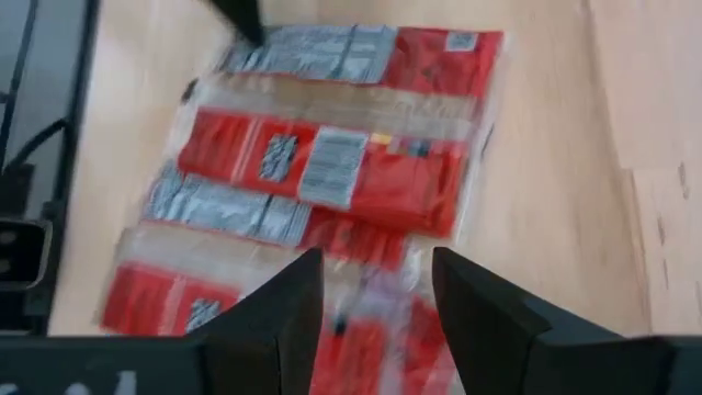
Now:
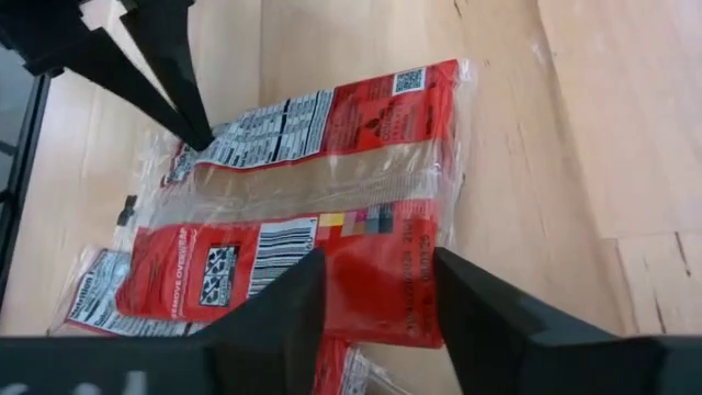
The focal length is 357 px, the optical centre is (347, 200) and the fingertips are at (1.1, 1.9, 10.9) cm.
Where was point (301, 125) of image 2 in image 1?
[363, 53]
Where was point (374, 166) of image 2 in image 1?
[421, 105]
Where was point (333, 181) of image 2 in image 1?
[386, 108]
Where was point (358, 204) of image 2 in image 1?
[403, 133]
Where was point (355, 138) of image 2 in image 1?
[410, 79]
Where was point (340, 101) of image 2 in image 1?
[401, 42]
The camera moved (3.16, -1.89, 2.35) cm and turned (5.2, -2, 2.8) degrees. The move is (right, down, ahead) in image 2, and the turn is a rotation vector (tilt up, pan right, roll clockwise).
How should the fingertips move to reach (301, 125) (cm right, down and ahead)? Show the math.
Match in image 1: (363, 53)
Lens distortion: small
Corrected for the turn = (363, 53) rotated by (-5.2, 2, -2.8) degrees = (369, 89)
Disparity in x = 369 - 301 = 68 px
Pixels from centre = 369 - 347 = 22 px
Depth = (focal length * move right - pixels from centre * move ahead) / disparity = (357 * 3.16 - 22 * 2.35) / 68 = (1128.12 - 51.7) / 68 = 1076.42 / 68 = 15.8 cm
Right of the camera = (x - centre x) * depth / focal length = (301 - 347) * 15.8 / 357 = -2.0 cm
Down from the camera = (y - centre y) * depth / focal length = (125 - 200) * 15.8 / 357 = -3.3 cm
From the fingertips = (right, down, depth) - fingertips = (-2.0, -3.3, 15.8) - (1.1, 1.9, 10.9) = (-3.1, -5.2, 4.9) cm
Would closing now pinch that exact spot? no
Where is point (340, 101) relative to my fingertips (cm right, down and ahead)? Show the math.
Match in image 1: (401, 42)
Lens distortion: small
Corrected for the turn = (401, 42) rotated by (-5.2, 2, -2.8) degrees = (405, 76)
Disparity in x = 405 - 340 = 65 px
Pixels from centre = 405 - 347 = 58 px
Depth = (focal length * move right - pixels from centre * move ahead) / disparity = (357 * 3.16 - 58 * 2.35) / 65 = (1128.12 - 136.3) / 65 = 991.82 / 65 = 15.3 cm
Right of the camera = (x - centre x) * depth / focal length = (340 - 347) * 15.3 / 357 = -0.3 cm
Down from the camera = (y - centre y) * depth / focal length = (101 - 200) * 15.3 / 357 = -4.2 cm
From the fingertips = (right, down, depth) - fingertips = (-0.3, -4.2, 15.3) - (1.1, 1.9, 10.9) = (-1.4, -6.1, 4.4) cm
Would closing now pinch that exact spot? no
